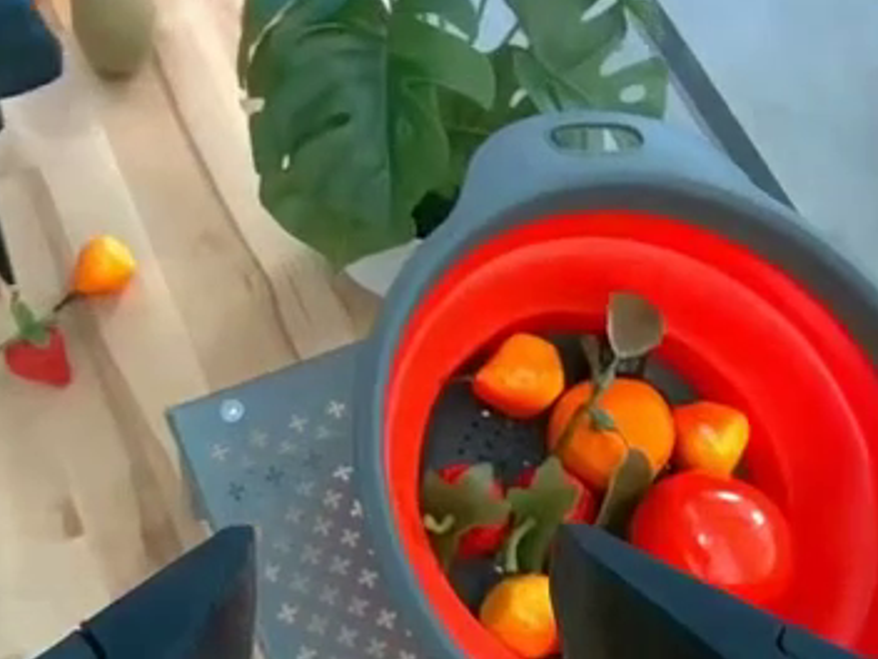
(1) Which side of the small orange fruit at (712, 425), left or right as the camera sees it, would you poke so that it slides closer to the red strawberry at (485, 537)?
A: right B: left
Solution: A
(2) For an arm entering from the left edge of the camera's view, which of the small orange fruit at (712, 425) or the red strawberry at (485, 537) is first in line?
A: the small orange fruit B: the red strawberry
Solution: B
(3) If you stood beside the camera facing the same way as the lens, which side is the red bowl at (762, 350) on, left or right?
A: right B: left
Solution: A
